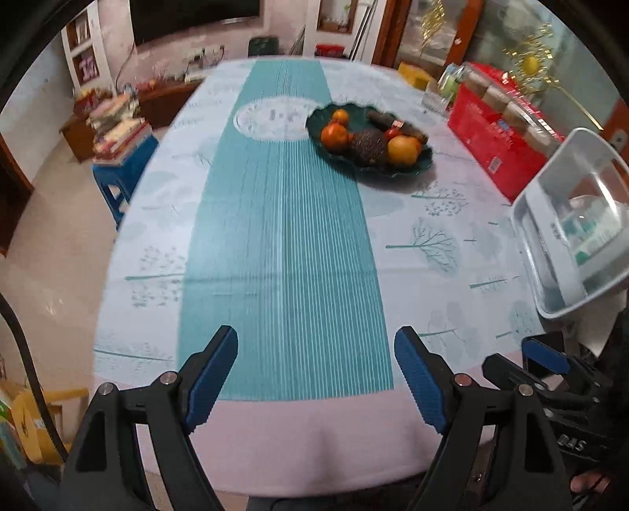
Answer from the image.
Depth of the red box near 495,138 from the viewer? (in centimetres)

35.9

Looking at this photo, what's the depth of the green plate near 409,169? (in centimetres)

36.4

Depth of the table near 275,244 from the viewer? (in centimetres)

29.0

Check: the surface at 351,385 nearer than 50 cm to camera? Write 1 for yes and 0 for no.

1

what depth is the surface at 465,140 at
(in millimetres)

461

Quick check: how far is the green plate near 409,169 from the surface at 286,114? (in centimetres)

27.5

